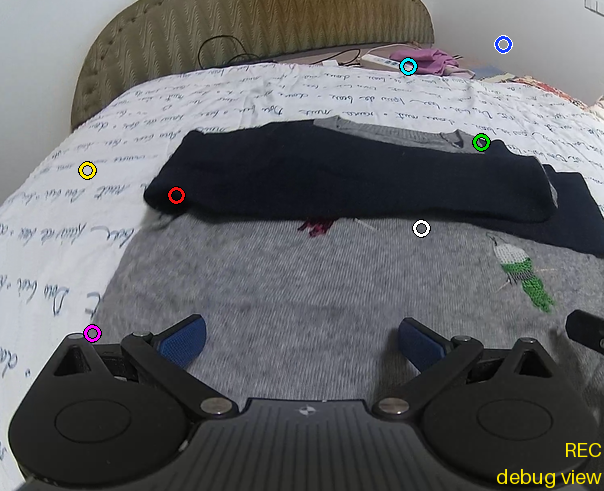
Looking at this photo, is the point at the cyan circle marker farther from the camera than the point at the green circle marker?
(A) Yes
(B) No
(A) Yes
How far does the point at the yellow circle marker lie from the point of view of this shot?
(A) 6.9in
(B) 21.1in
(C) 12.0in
(C) 12.0in
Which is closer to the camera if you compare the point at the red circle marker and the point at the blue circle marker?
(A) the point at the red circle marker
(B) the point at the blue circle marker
(A) the point at the red circle marker
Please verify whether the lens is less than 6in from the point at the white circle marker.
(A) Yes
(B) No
(B) No
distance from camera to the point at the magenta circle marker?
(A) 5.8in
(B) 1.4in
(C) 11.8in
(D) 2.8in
(A) 5.8in
